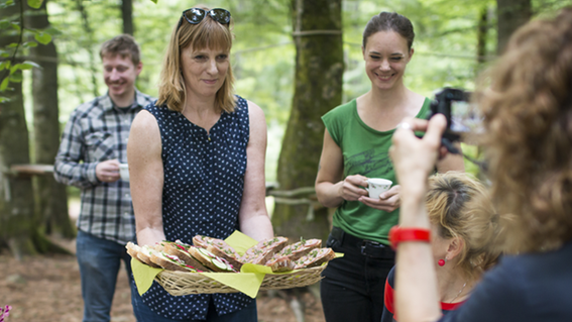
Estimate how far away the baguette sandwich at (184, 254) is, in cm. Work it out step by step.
Opposite edges: (161, 242), (208, 269)
Real size ≈ 19.4 cm
Size in pixels = sqrt((208 - 161)^2 + (269 - 242)^2) = 54 px
Focal length ≈ 530 px
Depth = focal length * real size / size in pixels = 530 * 19.4 / 54 = 190.4 cm
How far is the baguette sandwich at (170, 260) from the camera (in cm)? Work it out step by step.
Opposite edges: (150, 257), (196, 270)
Real size ≈ 16.4 cm
Size in pixels = sqrt((196 - 150)^2 + (270 - 257)^2) = 48 px
Depth = focal length * real size / size in pixels = 530 * 16.4 / 48 = 181.1 cm
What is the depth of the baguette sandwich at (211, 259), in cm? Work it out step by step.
Opposite edges: (189, 247), (235, 271)
Real size ≈ 17.9 cm
Size in pixels = sqrt((235 - 189)^2 + (271 - 247)^2) = 52 px
Depth = focal length * real size / size in pixels = 530 * 17.9 / 52 = 182.4 cm
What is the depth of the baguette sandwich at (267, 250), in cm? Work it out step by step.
Opposite edges: (240, 260), (288, 239)
Real size ≈ 19.8 cm
Size in pixels = sqrt((288 - 240)^2 + (260 - 239)^2) = 52 px
Depth = focal length * real size / size in pixels = 530 * 19.8 / 52 = 201.8 cm
